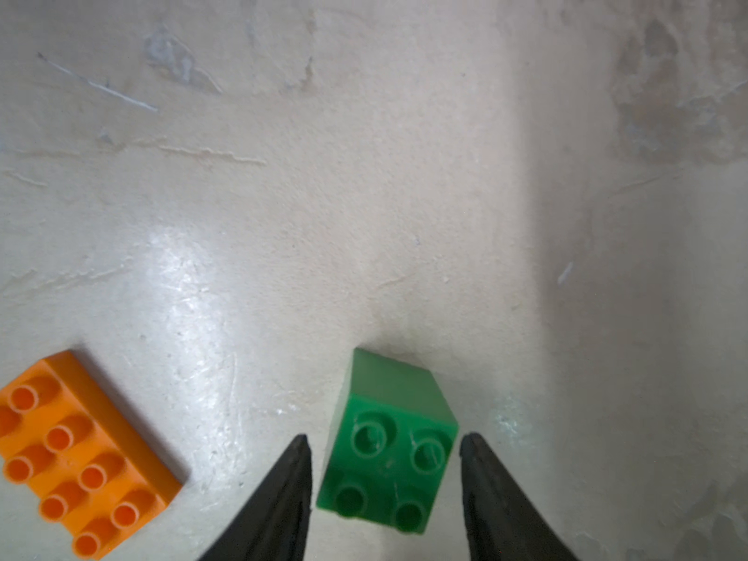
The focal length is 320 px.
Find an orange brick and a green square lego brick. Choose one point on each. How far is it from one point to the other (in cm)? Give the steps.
Orange brick: pixel (69, 447), depth ≈ 10.4 cm
Green square lego brick: pixel (397, 435), depth ≈ 8.4 cm
Offset in the image plane ≈ 10.8 cm
Depth offset = 10.4 - 8.4 = 2.0 cm
Distance = √(offset in the image plane² + depth offset²) = √(10.8² + 2.0²) = 11.0 cm
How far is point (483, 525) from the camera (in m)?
0.081
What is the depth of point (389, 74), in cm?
11.5
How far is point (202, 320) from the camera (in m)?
0.118
